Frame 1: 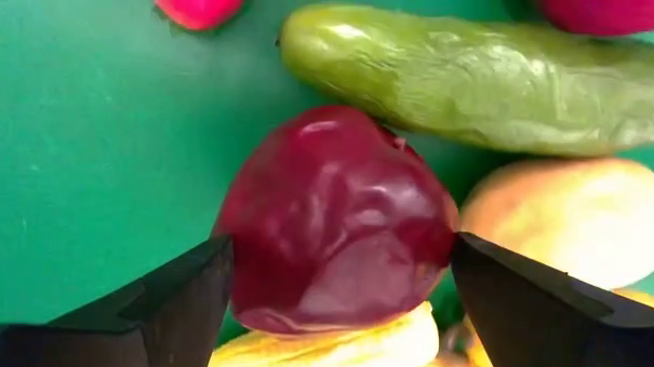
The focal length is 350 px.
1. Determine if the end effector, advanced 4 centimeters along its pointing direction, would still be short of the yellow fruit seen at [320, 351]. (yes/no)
No.
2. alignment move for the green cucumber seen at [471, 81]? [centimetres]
3.8 to the right and 5.0 up
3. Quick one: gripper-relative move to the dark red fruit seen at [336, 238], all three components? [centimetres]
0.6 to the left, 1.4 up and 1.7 back
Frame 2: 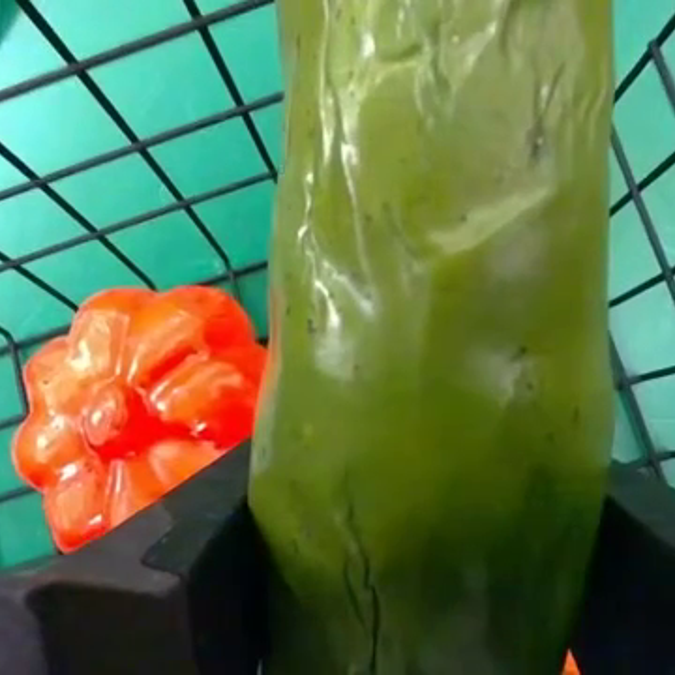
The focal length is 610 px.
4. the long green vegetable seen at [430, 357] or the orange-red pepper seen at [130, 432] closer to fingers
long green vegetable
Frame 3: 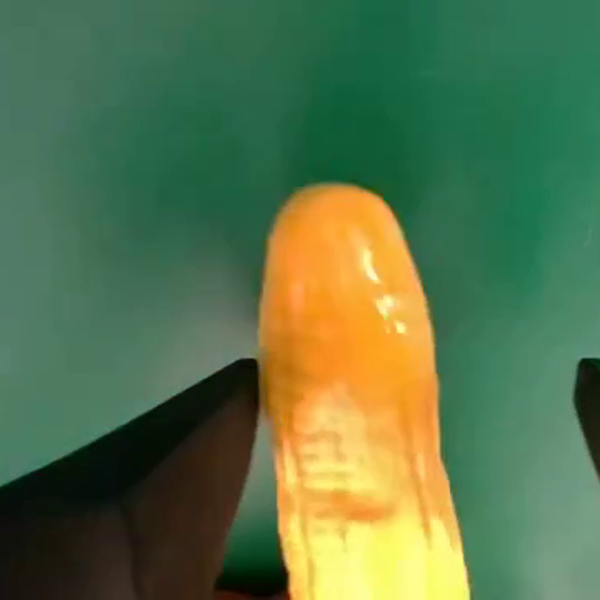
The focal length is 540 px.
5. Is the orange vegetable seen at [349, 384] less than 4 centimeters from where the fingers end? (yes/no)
Yes.
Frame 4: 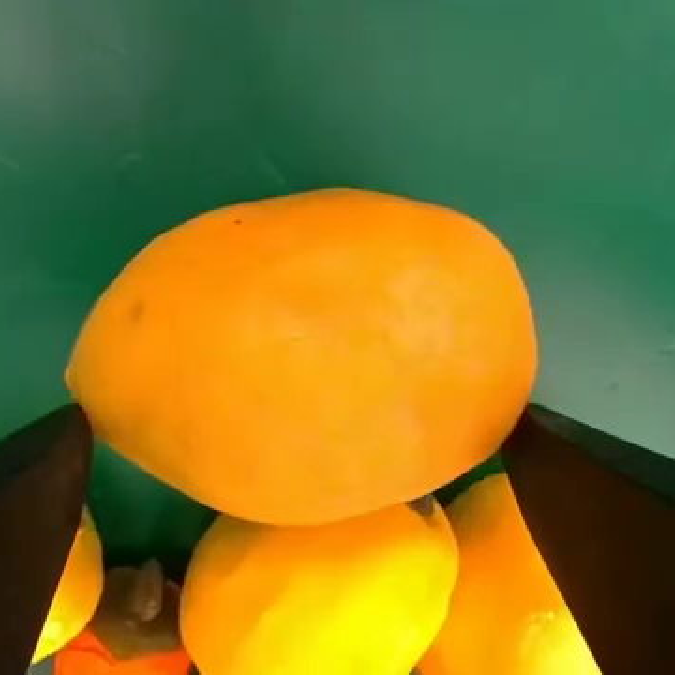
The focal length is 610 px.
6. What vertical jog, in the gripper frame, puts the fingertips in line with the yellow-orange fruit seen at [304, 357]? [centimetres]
2.3 up
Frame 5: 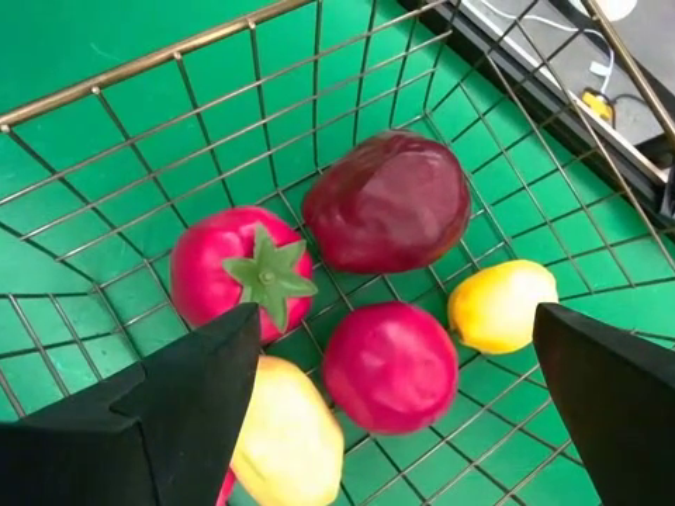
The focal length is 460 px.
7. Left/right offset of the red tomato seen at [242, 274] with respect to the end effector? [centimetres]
6.5 to the left
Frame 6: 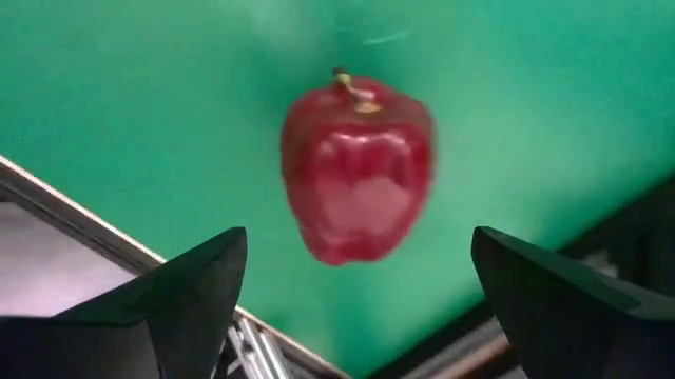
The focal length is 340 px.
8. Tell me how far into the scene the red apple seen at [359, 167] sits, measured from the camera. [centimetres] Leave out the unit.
13.3
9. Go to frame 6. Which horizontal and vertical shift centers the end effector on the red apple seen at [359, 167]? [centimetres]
0.1 to the left and 1.7 up
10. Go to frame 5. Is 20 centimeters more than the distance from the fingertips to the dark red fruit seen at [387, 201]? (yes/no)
Yes.
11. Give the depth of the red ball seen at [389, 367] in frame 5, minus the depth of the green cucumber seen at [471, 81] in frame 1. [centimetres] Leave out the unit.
10.9
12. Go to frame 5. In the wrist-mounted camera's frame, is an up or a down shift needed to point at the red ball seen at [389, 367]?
down
